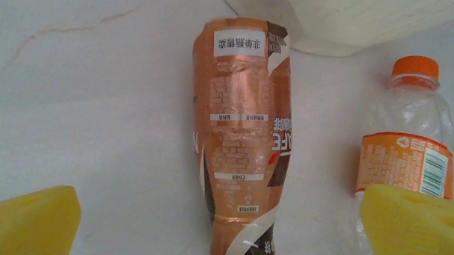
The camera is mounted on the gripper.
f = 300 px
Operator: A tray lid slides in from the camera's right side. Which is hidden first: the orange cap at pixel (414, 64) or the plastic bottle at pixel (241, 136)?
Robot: The orange cap
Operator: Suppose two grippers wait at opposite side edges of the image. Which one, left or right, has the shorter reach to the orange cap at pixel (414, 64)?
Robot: Right
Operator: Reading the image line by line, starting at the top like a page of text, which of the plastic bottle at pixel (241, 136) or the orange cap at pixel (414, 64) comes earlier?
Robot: The orange cap
